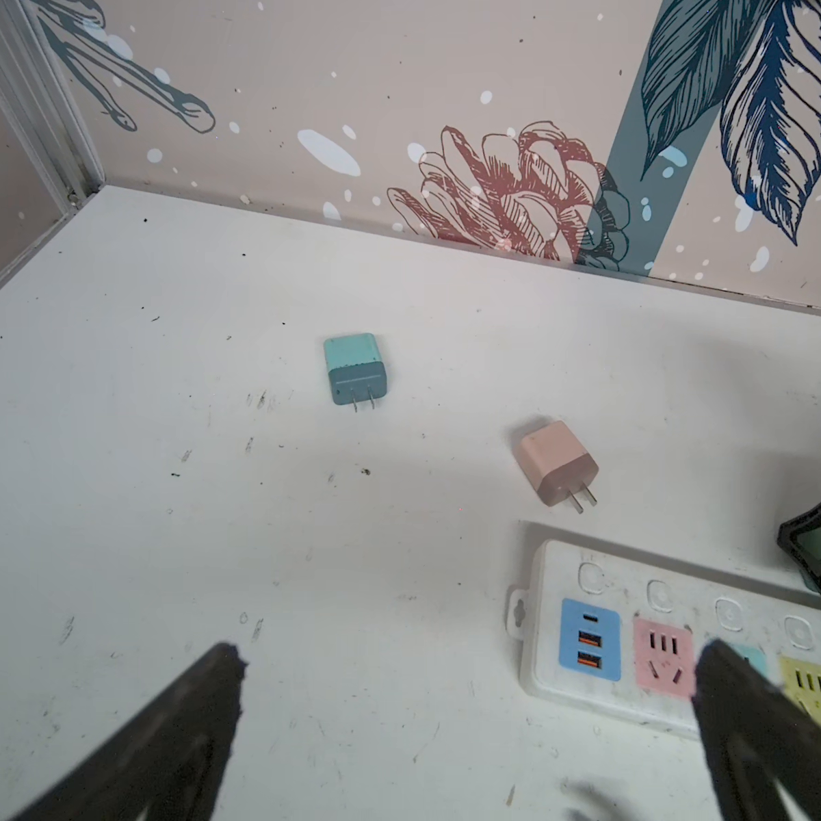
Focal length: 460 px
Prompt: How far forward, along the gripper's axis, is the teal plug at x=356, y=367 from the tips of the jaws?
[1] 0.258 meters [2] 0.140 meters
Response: [1] 0.258 meters

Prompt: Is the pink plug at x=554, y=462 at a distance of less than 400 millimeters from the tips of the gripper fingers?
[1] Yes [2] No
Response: [1] Yes

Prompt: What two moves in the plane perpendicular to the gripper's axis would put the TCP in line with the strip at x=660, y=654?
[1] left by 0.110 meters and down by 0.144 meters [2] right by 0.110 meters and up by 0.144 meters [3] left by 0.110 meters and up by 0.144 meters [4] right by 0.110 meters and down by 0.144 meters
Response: [4] right by 0.110 meters and down by 0.144 meters

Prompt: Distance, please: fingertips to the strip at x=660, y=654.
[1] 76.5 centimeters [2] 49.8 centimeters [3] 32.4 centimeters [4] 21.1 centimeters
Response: [4] 21.1 centimeters

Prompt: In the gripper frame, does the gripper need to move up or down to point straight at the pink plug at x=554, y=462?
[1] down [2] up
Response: [1] down

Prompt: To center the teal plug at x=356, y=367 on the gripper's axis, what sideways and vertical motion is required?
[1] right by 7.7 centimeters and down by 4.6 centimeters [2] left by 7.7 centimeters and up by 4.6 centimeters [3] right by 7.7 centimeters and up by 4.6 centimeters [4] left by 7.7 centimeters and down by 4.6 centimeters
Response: [4] left by 7.7 centimeters and down by 4.6 centimeters

